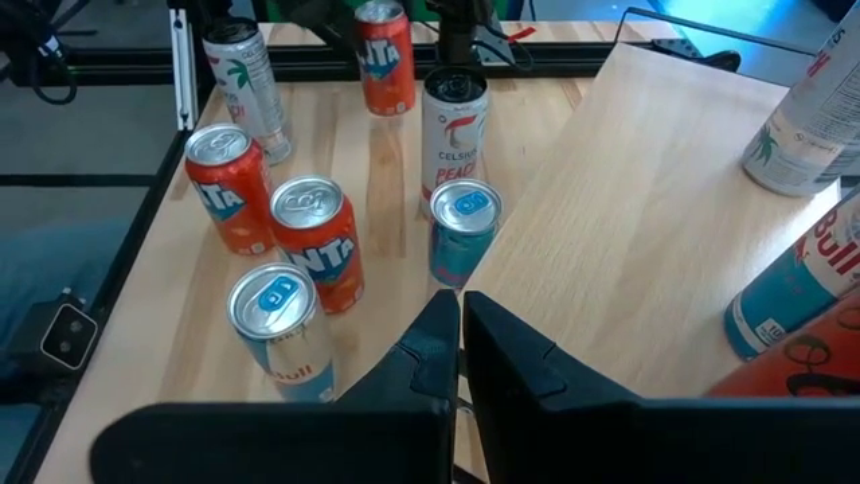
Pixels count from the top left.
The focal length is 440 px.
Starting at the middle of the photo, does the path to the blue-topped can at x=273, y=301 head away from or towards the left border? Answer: Towards
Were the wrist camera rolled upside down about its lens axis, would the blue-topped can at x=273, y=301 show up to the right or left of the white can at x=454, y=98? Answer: Right
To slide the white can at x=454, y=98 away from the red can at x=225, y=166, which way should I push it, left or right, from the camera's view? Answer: Right
